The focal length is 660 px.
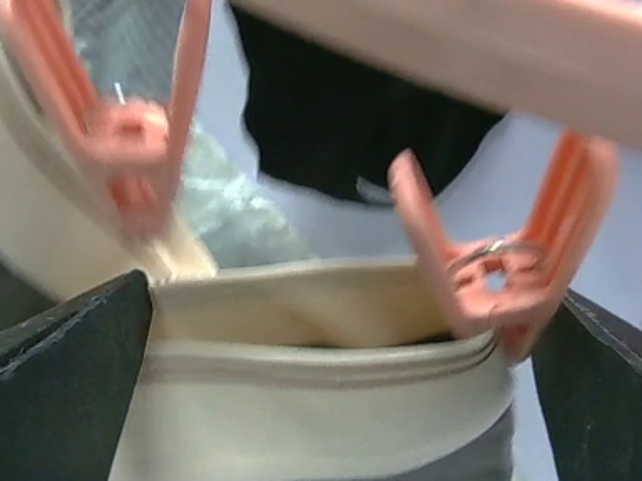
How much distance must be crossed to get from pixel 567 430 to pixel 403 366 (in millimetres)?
32

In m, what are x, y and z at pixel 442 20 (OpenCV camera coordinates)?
(0.014, -0.026, 0.077)

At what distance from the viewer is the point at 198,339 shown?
0.145 m

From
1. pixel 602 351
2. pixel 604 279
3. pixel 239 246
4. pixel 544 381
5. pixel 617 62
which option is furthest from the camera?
pixel 239 246

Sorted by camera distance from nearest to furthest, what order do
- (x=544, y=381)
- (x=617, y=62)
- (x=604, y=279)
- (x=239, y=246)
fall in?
(x=617, y=62), (x=544, y=381), (x=604, y=279), (x=239, y=246)

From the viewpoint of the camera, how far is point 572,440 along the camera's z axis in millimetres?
116

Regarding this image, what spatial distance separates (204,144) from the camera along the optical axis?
0.618m

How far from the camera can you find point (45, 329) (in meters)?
0.110

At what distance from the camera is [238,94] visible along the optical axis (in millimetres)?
599

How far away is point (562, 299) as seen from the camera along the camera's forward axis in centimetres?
12.2

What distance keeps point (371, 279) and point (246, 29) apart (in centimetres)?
37.3

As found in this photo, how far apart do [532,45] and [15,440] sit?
8.9 cm

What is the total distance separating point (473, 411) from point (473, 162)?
35.3 cm

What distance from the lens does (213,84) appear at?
61.2 centimetres

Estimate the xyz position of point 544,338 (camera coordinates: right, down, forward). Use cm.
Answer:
(4.5, 2.0, 13.2)

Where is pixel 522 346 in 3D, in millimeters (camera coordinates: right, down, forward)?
(40, 21, 129)

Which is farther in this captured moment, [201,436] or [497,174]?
[497,174]

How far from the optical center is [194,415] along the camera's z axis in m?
0.142

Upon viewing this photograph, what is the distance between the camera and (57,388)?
0.358 ft

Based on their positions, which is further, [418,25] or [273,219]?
[273,219]

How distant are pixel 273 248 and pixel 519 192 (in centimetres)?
21.9

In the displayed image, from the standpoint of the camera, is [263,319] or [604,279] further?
[604,279]

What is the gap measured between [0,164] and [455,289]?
108 millimetres
